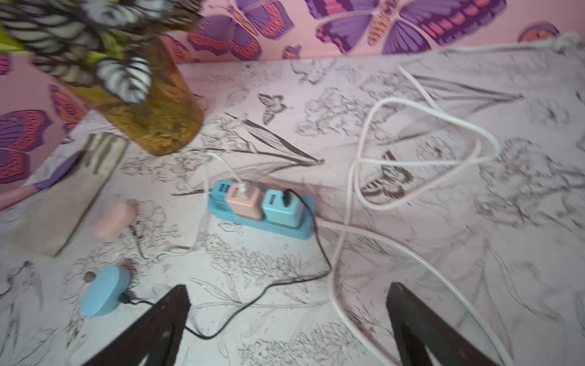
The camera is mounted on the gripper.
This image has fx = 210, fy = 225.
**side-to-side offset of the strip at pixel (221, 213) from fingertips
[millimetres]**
In the left-right direction, the strip at pixel (221, 213) is displaced from the claw by 96 millimetres left.

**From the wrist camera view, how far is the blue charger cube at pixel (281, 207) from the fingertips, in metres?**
The straight-line distance between the gripper tips and the blue charger cube at pixel (281, 207) is 0.137 metres.

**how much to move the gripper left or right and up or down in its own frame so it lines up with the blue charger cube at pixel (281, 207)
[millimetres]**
To center the blue charger cube at pixel (281, 207) on the tool axis, the gripper moves 8 millimetres left and 41 millimetres down.

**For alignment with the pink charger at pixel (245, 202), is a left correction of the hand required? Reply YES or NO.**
YES

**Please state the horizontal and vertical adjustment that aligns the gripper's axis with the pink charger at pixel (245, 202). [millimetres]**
To center the pink charger at pixel (245, 202) on the tool axis, the gripper moves 51 millimetres left and 43 millimetres down.

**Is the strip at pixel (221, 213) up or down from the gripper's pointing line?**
For pointing at the strip at pixel (221, 213), the required vertical shift in gripper coordinates is down.

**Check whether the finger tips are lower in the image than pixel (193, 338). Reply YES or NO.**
NO.

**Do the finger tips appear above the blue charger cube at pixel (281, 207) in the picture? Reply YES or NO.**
NO.

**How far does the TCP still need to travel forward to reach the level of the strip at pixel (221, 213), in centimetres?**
Along the gripper's pointing direction, the strip at pixel (221, 213) lies ahead of the fingertips by 18.0 centimetres.

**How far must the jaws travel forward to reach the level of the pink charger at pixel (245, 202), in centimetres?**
Along the gripper's pointing direction, the pink charger at pixel (245, 202) lies ahead of the fingertips by 14.3 centimetres.

